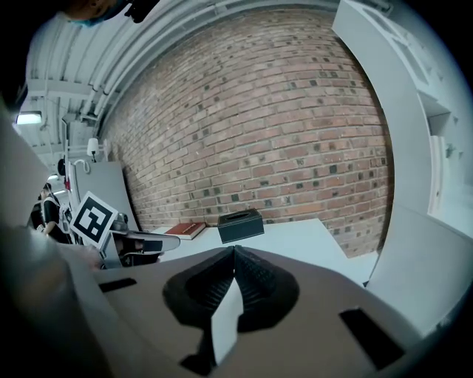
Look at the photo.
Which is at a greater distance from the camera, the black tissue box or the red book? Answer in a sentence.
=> Ranking the black tissue box and the red book by depth, the farther comes out as the red book.
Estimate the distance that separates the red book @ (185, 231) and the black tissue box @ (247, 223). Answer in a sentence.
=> The vector from the red book @ (185, 231) to the black tissue box @ (247, 223) has a length of 40.0 cm.
